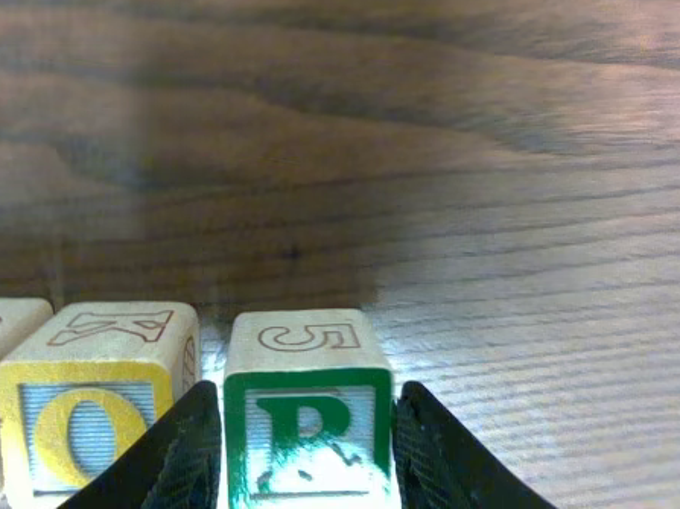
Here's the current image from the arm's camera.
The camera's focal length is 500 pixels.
Q: Estimate the left/right move needed to align the gripper with the yellow-edged block at (98, 373).
A: Left: 3.4 cm.
Q: Should the gripper go up or down in the onboard camera view so it's aimed squarely at the yellow-edged block at (98, 373)?
A: Up.
Q: What's the distance to the yellow-edged block at (98, 373) from the camera position?
A: Approximately 8.3 cm.
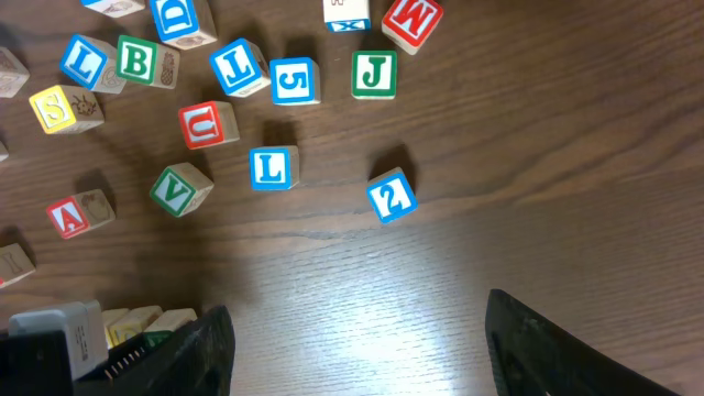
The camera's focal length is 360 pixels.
Q: Estimate the left/right move needed to align the gripper with the blue block at (389, 193).
A: Right: 2.9 cm.
Q: What's the distance to the blue block at (389, 193) from the camera position?
A: Approximately 25.7 cm.
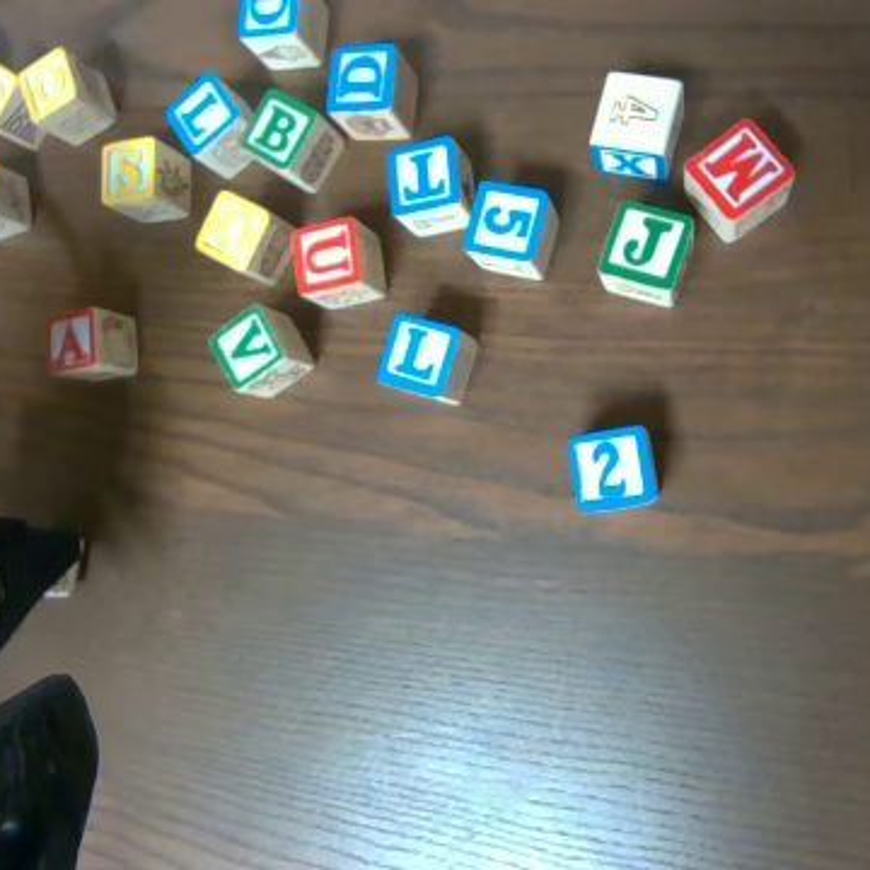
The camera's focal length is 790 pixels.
Q: Estimate the left/right move needed to align the gripper with the blue block at (607, 455).
A: Right: 5.4 cm.
Q: What's the distance to the blue block at (607, 455) from the camera position?
A: Approximately 30.0 cm.
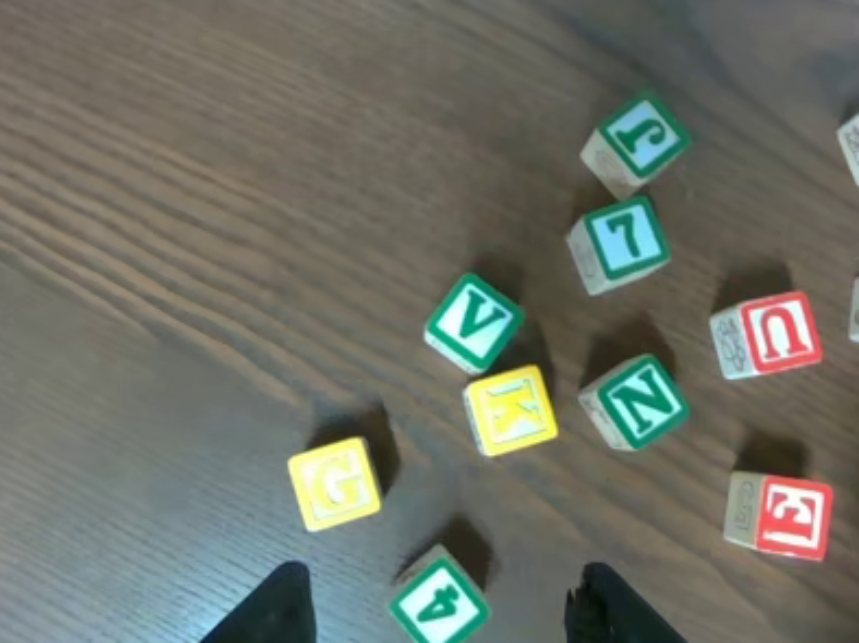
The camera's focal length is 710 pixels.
Q: Estimate the left/right move needed to align the gripper with the yellow-edged block at (332, 471).
A: Left: 4.0 cm.
Q: What's the distance to the yellow-edged block at (332, 471) from the camera position?
A: Approximately 27.7 cm.
